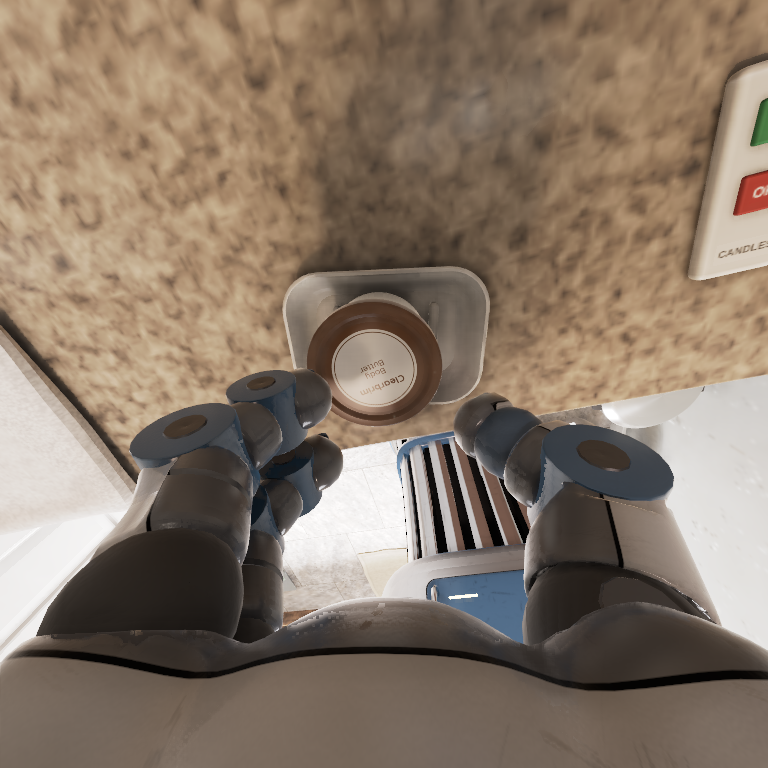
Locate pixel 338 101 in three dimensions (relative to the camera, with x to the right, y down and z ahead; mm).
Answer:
(-23, -144, 148)

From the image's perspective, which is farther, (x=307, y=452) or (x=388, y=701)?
(x=307, y=452)

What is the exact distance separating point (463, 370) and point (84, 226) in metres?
0.257

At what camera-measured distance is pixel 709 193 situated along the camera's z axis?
0.154m

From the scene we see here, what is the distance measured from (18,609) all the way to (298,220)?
163.5cm

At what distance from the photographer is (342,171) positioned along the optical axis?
6.35 inches

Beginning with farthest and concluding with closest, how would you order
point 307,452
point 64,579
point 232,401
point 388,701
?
point 64,579
point 307,452
point 232,401
point 388,701

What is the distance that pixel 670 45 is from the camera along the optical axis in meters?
0.134

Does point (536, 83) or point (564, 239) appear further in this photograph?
point (564, 239)

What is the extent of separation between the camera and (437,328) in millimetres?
191

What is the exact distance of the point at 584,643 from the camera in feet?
0.118

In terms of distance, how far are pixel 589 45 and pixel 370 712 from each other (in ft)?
0.777

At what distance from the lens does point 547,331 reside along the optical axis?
19.8cm

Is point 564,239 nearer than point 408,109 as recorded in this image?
No

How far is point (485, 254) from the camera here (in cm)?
17.8

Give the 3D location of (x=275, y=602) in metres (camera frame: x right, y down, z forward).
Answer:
(-0.026, 0.053, 0.070)

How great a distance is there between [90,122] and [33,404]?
0.200m

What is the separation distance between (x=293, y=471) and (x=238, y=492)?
0.128 ft

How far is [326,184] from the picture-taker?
0.164 metres

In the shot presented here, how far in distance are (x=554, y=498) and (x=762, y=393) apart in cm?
101.1

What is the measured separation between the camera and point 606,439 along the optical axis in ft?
0.250

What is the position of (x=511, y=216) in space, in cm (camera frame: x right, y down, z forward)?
(7.4, -9.7, 16.8)

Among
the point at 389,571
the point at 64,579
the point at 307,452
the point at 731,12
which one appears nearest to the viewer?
the point at 307,452
